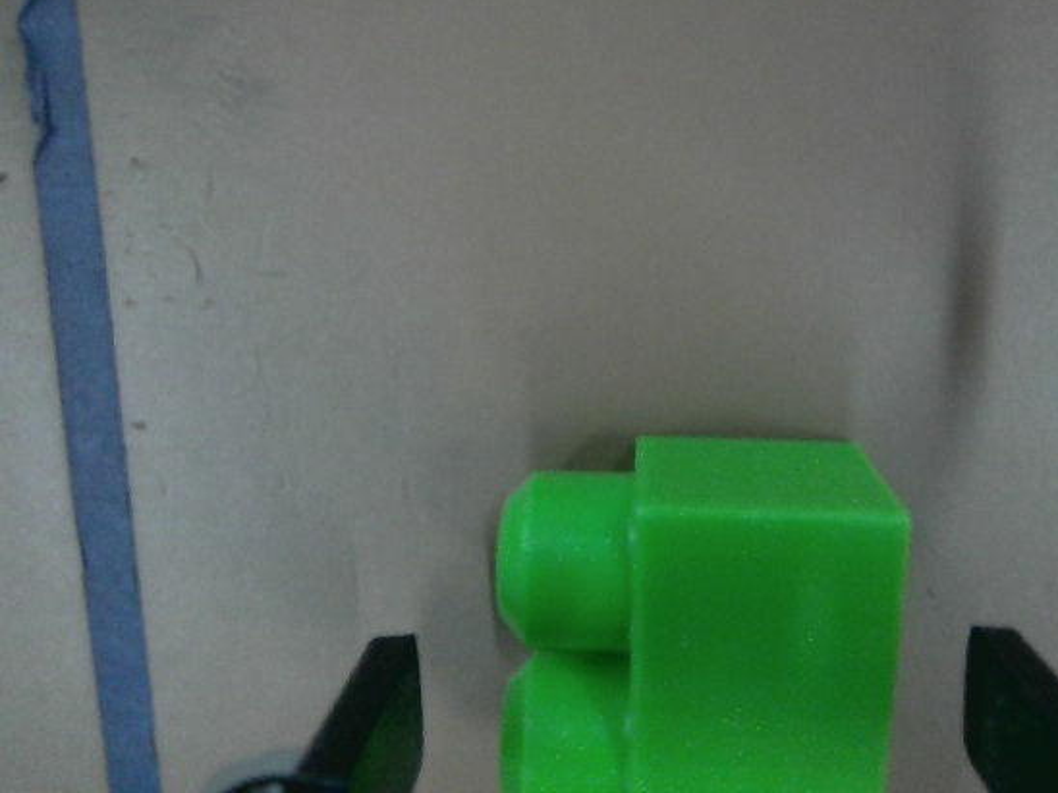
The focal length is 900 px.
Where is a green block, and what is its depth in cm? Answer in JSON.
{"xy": [705, 599], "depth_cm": 12.3}
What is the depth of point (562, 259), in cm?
14.7
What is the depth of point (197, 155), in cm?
14.5
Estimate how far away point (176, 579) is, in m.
0.160
